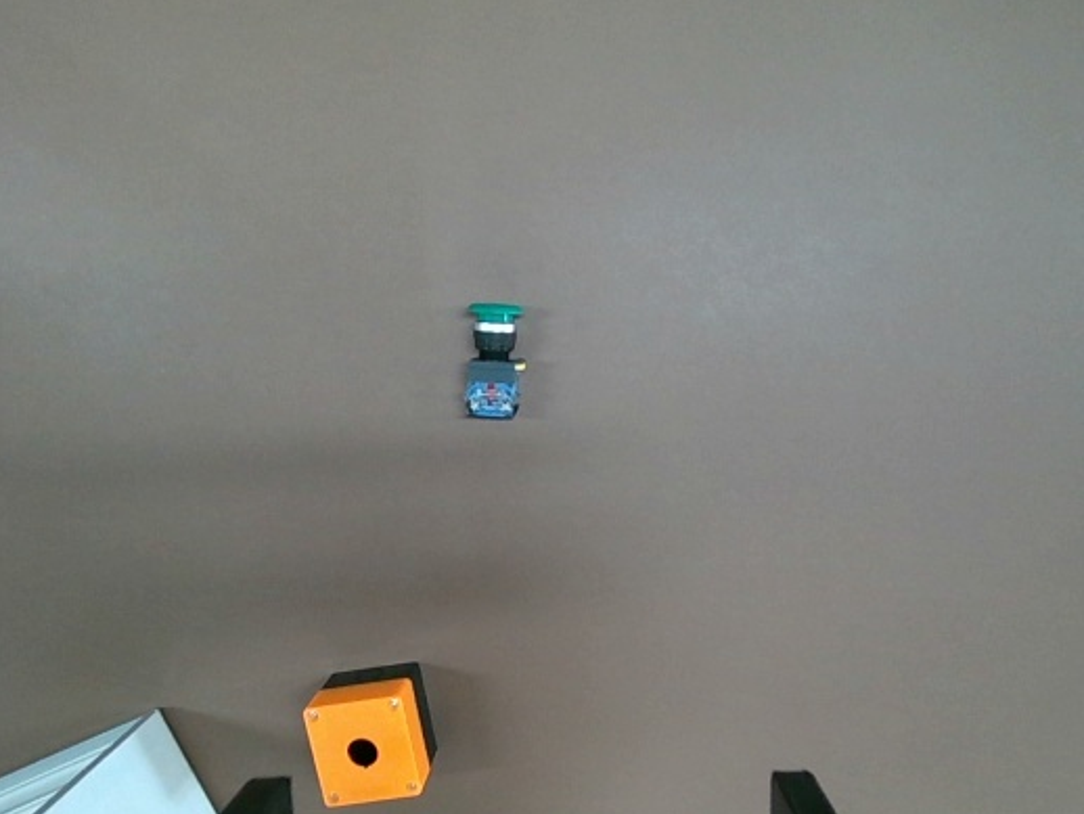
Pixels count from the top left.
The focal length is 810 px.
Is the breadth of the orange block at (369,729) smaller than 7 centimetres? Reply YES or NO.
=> NO.
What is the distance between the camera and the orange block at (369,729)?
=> 57.2 centimetres.
